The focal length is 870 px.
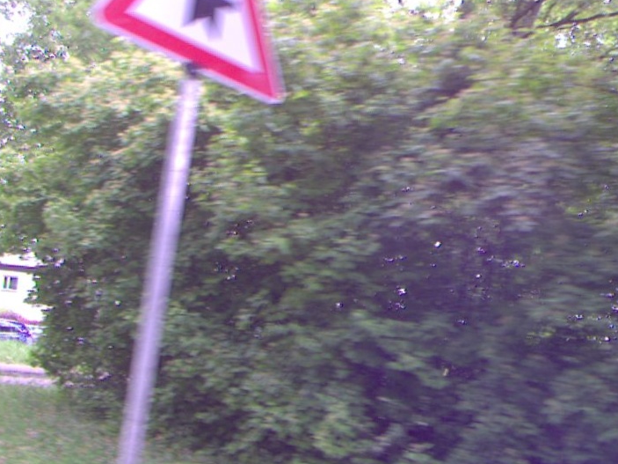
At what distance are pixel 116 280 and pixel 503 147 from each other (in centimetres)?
607

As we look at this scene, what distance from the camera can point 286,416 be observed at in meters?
6.57

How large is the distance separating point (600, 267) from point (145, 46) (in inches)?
122

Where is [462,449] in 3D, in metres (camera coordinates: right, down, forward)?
(1.07, 1.47, 5.97)

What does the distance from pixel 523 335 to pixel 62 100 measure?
18.9 ft

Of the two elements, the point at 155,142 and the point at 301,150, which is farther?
the point at 155,142

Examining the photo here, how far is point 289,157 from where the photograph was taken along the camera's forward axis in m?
6.70

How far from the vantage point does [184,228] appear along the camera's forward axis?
29.3 feet

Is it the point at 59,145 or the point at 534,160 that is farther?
the point at 59,145

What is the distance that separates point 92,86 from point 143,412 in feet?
10.7

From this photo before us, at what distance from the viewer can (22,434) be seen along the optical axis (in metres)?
8.69

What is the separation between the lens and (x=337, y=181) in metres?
6.95

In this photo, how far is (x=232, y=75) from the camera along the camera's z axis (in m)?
3.61

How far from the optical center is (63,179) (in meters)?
11.2

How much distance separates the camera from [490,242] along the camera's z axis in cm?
745

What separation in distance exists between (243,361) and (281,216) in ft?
6.21

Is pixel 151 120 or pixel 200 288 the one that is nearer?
pixel 151 120

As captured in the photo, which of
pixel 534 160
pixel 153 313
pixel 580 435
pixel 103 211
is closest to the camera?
pixel 580 435

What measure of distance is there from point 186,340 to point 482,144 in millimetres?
3596

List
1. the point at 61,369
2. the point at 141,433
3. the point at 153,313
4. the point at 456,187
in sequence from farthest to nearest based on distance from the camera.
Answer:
the point at 61,369, the point at 141,433, the point at 153,313, the point at 456,187

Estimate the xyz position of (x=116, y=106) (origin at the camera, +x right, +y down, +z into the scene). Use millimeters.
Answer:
(-1794, -1138, 9318)

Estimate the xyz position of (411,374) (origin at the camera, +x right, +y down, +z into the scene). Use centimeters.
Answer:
(70, 94, 598)

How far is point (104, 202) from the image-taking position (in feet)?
29.2
